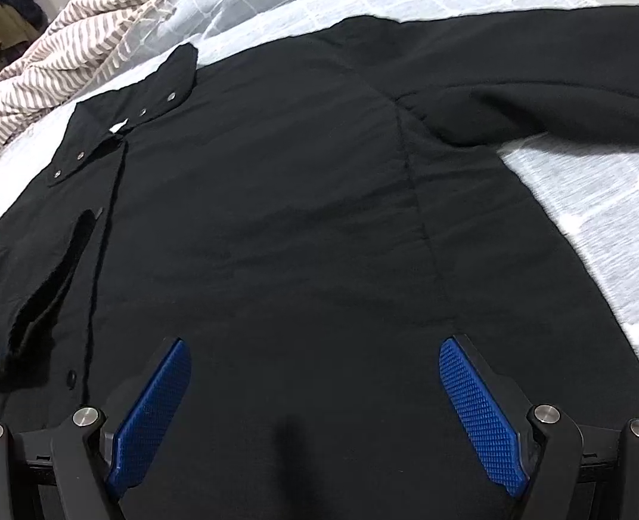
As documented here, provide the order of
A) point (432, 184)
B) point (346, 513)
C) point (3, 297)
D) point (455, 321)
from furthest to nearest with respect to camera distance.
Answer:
point (3, 297) → point (432, 184) → point (455, 321) → point (346, 513)

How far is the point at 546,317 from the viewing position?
13.7 cm

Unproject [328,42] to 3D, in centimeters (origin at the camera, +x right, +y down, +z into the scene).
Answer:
(1.0, -21.9, 32.3)

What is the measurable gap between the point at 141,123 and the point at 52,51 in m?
0.573

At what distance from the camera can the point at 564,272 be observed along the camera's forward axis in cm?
14.4

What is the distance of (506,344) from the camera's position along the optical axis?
5.37 inches

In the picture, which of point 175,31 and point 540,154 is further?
point 175,31

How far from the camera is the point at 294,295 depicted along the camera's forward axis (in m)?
0.191

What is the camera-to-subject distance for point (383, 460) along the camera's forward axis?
0.425 ft

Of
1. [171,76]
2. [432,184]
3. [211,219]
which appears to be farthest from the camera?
[171,76]

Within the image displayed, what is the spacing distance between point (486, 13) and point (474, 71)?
0.129 m

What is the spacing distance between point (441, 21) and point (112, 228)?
1.246 ft

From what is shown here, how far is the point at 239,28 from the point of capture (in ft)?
1.668

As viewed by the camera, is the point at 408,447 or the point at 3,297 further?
the point at 3,297

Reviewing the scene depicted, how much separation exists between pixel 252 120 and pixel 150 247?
5.43 inches

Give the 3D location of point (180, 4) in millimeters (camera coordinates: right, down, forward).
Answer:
(-254, -460, 512)

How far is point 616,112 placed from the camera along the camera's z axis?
0.168 m

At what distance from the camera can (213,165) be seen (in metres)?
0.284

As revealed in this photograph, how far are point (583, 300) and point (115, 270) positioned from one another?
0.308 meters

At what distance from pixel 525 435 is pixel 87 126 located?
0.561m

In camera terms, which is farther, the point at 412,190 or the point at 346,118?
the point at 346,118

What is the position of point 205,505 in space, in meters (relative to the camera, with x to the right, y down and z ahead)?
(-0.054, 0.119, 0.141)

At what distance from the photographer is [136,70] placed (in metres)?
0.584
